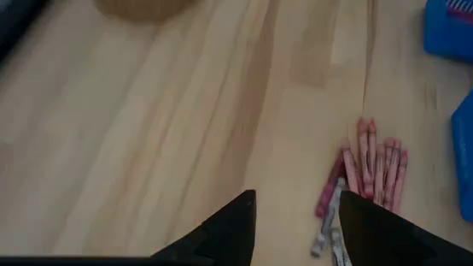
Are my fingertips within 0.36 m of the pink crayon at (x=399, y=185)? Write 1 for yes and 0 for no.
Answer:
1
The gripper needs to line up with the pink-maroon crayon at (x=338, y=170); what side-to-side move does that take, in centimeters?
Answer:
Roughly 5.4 cm right.
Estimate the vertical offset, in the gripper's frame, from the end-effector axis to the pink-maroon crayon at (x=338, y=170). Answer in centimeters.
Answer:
Move 5.4 cm down.
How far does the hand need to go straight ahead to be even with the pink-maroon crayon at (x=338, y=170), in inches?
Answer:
6.4 in.
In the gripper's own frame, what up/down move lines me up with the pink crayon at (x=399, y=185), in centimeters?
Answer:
It's 6.9 cm down.
